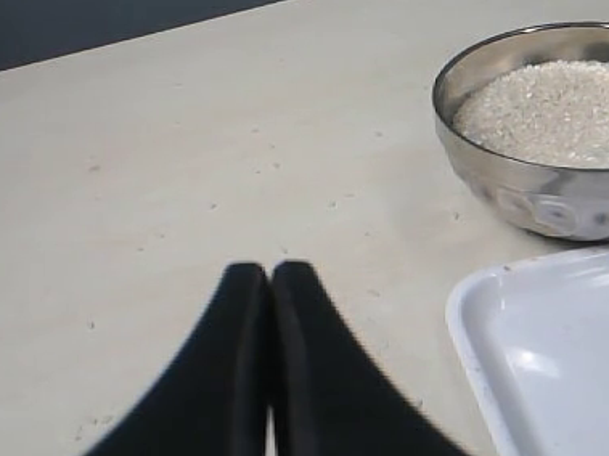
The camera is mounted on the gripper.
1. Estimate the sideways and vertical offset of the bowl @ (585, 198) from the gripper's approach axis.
right: 5.7 inches / down: 3.5 inches
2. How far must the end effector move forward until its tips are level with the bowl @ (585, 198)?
8.6 inches
